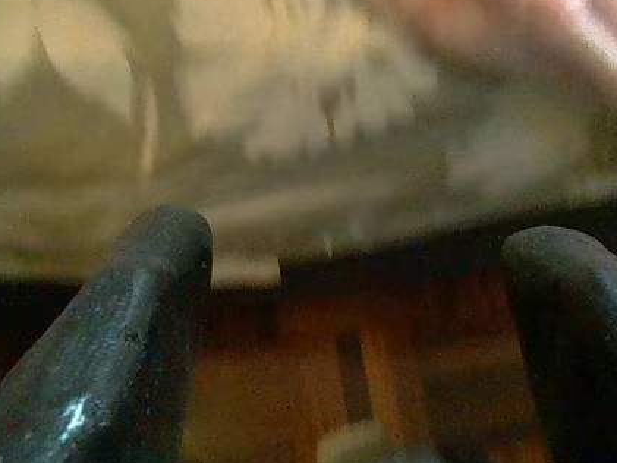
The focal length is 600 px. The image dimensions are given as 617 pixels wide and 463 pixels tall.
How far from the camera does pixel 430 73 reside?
0.702ft

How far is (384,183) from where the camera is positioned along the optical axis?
27.6cm

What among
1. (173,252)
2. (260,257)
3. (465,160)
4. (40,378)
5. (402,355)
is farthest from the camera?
(402,355)

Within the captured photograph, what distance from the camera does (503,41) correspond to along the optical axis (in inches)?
7.66

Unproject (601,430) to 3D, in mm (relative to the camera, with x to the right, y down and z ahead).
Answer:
(34, 23, 69)

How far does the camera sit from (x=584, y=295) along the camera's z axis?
7.3cm

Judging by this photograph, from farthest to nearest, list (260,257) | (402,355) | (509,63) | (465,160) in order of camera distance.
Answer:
1. (402,355)
2. (260,257)
3. (465,160)
4. (509,63)

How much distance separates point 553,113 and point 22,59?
0.198m

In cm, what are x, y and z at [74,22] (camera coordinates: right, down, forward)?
(-8.5, -7.6, 21.1)

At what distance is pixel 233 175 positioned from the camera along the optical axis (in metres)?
0.258

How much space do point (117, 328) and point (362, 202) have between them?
0.765 feet

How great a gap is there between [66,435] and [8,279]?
0.959 ft

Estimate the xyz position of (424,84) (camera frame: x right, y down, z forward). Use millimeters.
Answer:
(43, -55, 218)

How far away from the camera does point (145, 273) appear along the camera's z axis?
0.235ft

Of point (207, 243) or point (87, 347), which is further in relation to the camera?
point (207, 243)

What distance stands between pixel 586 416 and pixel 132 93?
0.645ft

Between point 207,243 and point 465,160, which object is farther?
point 465,160

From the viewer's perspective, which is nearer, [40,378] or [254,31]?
[40,378]

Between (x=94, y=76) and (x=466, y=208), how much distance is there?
0.616 feet

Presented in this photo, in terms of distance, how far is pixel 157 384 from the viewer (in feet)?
0.221

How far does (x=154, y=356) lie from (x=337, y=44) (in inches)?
6.80

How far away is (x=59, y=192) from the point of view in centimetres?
25.0

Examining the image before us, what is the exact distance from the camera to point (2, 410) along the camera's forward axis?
0.057 meters
